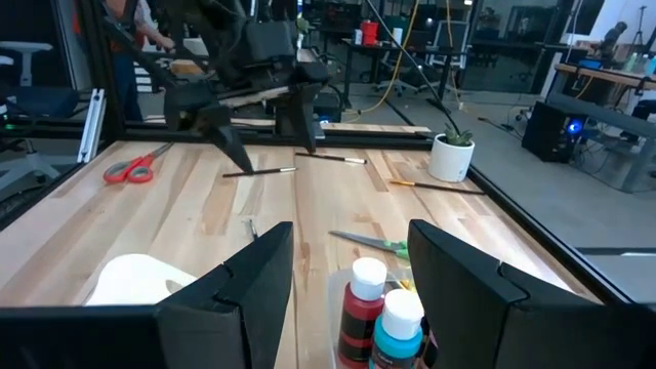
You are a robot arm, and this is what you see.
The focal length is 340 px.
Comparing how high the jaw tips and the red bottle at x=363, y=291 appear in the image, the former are higher.
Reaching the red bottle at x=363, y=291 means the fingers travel 1.6 cm right, 10.7 cm down and 10.7 cm forward.
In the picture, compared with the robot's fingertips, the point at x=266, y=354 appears lower.
